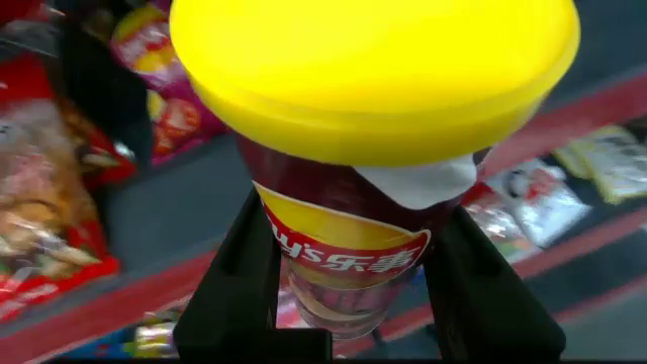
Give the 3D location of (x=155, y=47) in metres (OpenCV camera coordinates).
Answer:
(-0.189, -0.161, 0.368)

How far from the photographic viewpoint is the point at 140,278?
1.052 feet

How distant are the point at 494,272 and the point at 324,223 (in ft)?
0.14

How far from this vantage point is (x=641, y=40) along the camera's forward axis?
33.6 centimetres

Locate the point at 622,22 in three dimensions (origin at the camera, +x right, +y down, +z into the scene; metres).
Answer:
(0.335, -0.187, 0.363)

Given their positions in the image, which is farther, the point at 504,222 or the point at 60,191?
the point at 504,222

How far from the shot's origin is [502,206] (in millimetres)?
671

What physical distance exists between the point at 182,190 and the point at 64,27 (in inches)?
10.36

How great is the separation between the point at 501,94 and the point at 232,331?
6.3 cm

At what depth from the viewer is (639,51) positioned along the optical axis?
1.071 feet

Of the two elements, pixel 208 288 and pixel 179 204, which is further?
pixel 179 204

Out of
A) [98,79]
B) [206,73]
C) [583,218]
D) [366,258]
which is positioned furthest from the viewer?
[583,218]

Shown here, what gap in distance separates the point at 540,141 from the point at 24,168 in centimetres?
52.9

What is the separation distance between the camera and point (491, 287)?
2.78 inches

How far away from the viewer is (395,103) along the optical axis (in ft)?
0.14

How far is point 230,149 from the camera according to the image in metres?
0.41

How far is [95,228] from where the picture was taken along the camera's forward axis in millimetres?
355

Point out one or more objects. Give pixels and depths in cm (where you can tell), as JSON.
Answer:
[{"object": "maroon chip can", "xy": [349, 264], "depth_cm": 7.5}, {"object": "yellow lid", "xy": [373, 71]}]
